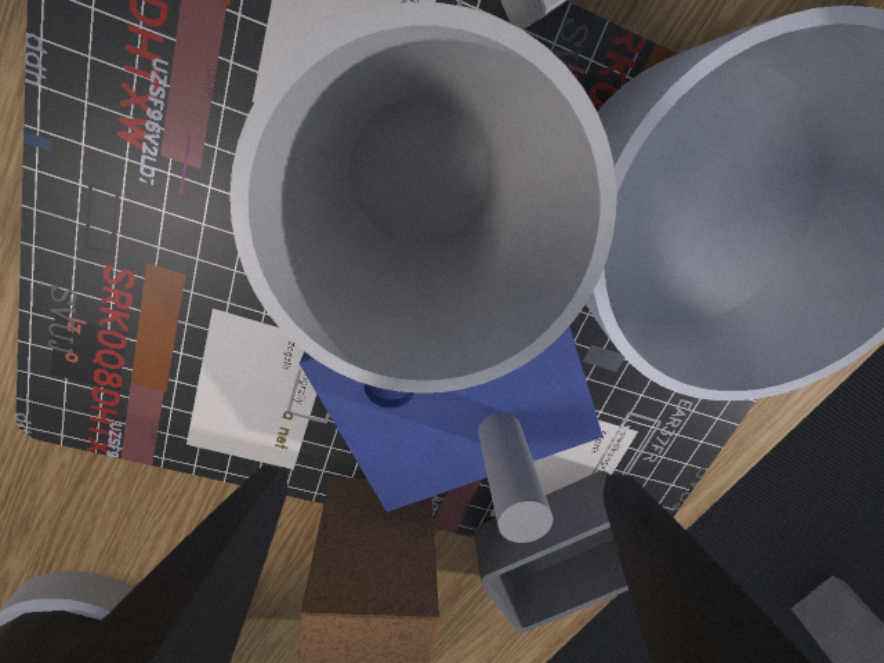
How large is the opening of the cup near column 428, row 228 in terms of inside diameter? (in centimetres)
8
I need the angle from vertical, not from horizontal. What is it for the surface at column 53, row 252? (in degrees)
90
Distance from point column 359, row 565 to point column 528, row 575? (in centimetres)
14
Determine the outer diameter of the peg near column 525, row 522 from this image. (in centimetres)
2
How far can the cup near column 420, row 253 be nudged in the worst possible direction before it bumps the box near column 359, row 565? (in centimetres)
12
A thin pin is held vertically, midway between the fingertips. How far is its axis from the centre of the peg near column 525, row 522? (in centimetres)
7
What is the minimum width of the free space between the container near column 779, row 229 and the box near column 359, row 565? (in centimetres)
13
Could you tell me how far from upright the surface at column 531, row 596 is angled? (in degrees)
0
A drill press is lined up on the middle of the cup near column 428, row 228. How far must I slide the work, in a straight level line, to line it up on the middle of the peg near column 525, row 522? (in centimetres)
11
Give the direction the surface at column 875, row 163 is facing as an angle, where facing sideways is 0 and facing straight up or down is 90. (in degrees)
5
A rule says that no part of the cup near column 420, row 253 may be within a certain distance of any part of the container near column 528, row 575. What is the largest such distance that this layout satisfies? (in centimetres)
16
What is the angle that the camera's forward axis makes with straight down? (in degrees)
25
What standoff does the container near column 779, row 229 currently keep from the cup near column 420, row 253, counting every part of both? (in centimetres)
2
